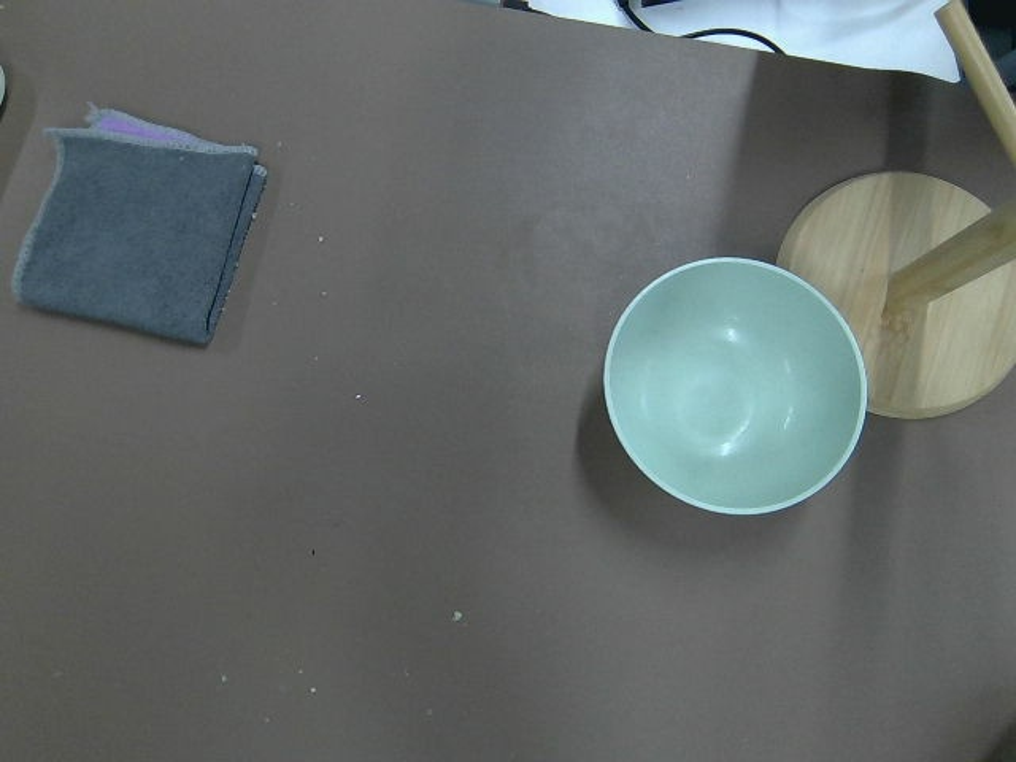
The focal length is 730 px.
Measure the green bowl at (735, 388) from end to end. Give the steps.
Physical size ≈ 13.4 cm
Edges: (605, 386), (865, 386)
Apparent size = 865 - 605 = 260 px
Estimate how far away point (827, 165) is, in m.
0.461
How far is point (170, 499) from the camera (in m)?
0.427
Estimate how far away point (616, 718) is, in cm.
40.2
